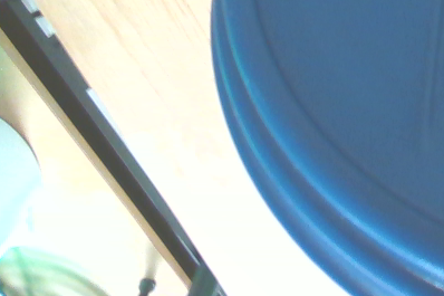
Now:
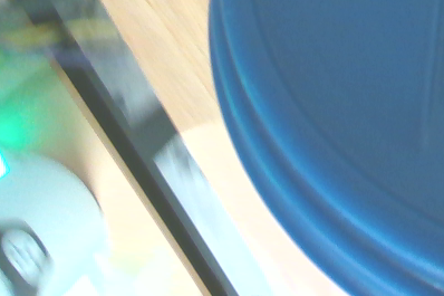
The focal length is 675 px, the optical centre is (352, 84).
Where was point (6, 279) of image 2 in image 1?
out of view
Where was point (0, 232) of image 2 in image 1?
out of view
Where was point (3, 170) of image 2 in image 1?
out of view
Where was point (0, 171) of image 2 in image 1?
out of view
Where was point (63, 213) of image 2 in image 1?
out of view
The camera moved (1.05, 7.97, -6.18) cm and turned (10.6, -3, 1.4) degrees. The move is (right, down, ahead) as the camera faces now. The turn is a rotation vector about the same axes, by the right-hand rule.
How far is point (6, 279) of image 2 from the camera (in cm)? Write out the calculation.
Same point in image 1: out of view, so can't triangulate
Depth by eye ≈ 59.2 cm
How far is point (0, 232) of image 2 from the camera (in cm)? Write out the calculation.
Same point in image 1: out of view, so can't triangulate
Depth by eye ≈ 60.1 cm
